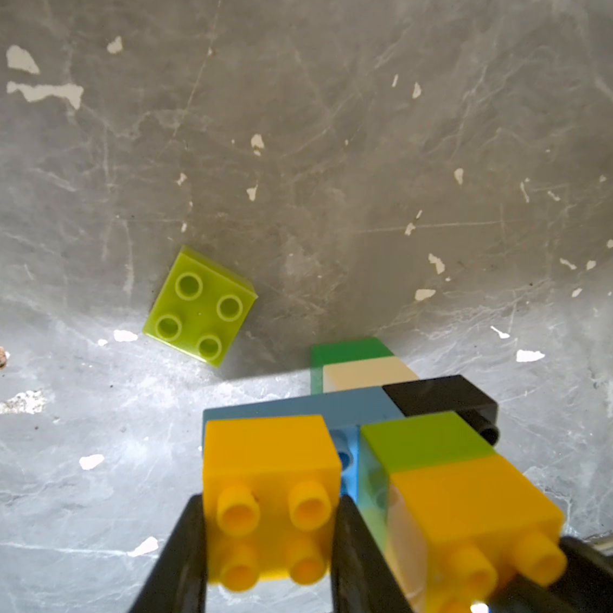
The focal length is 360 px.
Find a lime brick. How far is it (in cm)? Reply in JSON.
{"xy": [207, 298], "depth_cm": 13.2}
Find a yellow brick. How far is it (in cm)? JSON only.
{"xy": [272, 467], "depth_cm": 8.5}
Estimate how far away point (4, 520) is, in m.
0.17
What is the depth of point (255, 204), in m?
0.14
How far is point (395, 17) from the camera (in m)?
0.13
